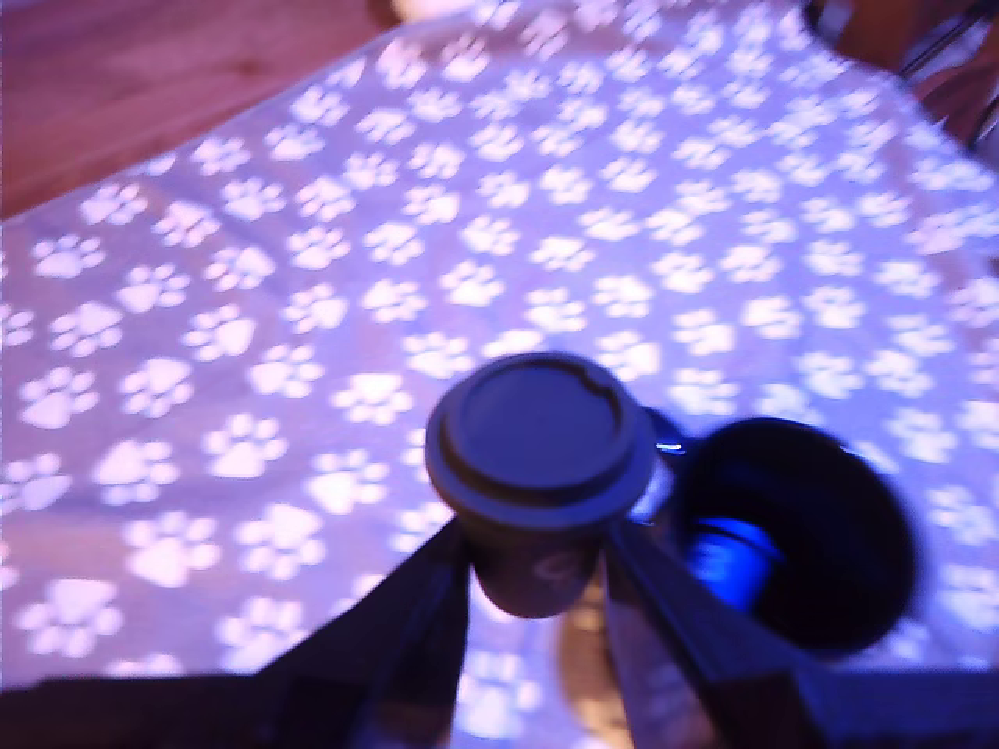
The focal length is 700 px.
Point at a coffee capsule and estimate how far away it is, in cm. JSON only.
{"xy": [731, 565], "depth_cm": 27.1}
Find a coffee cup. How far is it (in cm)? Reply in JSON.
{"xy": [539, 437], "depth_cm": 10.6}
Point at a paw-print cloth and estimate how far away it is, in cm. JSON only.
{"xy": [312, 312], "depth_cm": 36.6}
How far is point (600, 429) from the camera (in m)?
0.107
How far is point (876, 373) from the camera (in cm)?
38.5
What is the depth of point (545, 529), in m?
0.098
